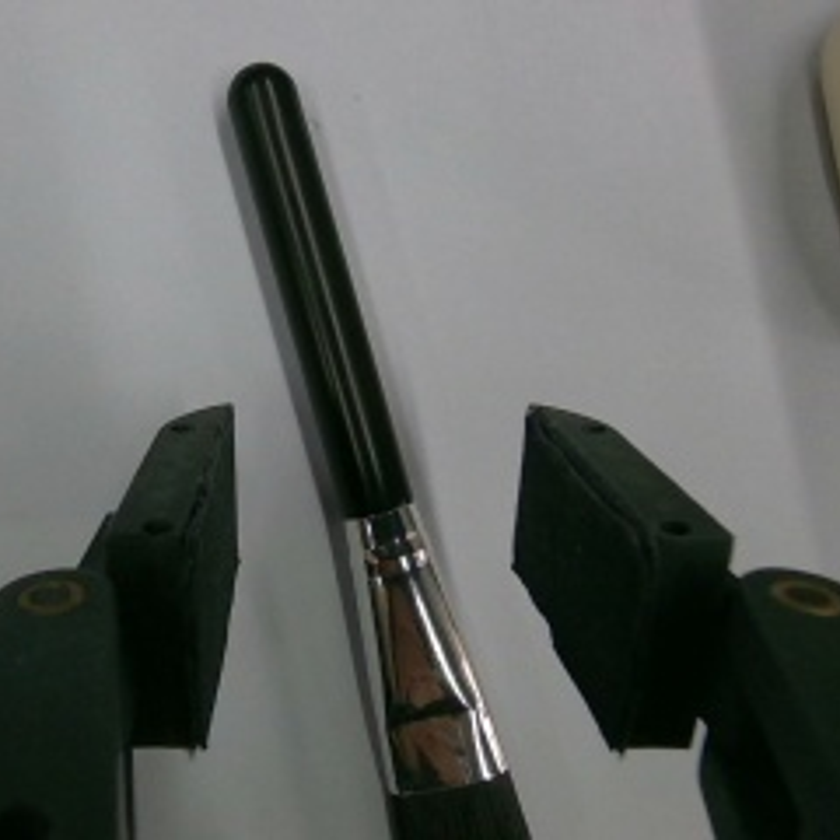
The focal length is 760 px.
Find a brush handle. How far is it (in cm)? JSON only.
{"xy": [362, 456], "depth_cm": 11.7}
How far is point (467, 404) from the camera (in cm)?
13.2
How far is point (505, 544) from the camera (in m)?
0.13
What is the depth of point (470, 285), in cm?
13.4
